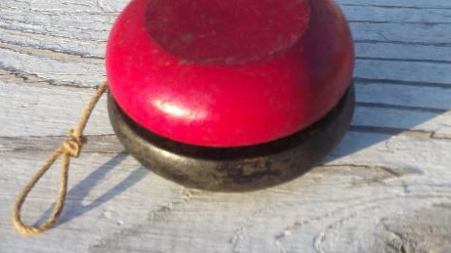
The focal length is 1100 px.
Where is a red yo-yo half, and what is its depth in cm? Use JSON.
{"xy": [231, 75], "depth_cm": 23.8}
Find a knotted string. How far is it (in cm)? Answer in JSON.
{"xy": [66, 156], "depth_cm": 26.5}
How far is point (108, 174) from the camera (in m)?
0.27
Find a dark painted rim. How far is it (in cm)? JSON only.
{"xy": [235, 158], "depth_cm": 24.6}
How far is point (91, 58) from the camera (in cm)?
30.9
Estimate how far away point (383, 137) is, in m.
0.28
